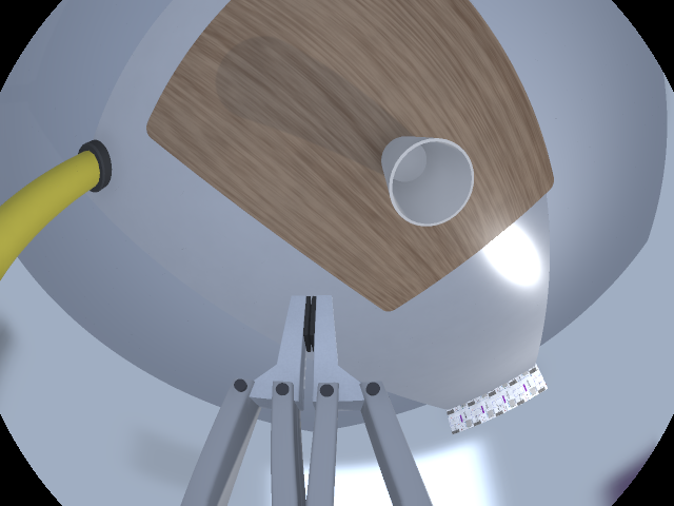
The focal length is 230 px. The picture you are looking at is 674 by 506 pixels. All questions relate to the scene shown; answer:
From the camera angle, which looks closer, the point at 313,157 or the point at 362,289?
the point at 313,157

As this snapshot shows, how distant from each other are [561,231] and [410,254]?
2003 mm

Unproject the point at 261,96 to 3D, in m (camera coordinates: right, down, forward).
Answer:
(-0.087, -0.181, 0.217)

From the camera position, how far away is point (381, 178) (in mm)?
288

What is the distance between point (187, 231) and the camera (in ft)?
1.041

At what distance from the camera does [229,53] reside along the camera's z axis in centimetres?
17.7

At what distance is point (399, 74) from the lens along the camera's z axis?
0.679 ft

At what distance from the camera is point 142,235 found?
0.313 meters

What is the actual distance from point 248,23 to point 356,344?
61.7 centimetres

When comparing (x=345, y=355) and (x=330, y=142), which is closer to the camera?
(x=330, y=142)

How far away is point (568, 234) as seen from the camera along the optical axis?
131.6 cm

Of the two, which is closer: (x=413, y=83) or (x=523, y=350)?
(x=413, y=83)

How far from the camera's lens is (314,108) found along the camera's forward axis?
23.1cm

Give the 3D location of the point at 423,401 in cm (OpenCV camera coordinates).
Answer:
(42.6, 72.5, 92.4)

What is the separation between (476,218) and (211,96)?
42.0 cm

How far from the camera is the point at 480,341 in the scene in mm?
587

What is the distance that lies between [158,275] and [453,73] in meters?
1.902
